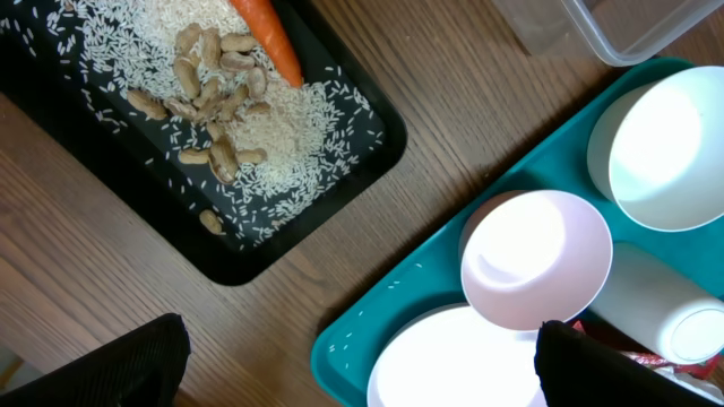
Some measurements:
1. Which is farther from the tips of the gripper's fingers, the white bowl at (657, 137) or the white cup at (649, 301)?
the white bowl
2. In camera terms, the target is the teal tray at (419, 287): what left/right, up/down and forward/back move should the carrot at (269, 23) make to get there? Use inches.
right by 4.5 in; down by 7.8 in; forward by 3.5 in
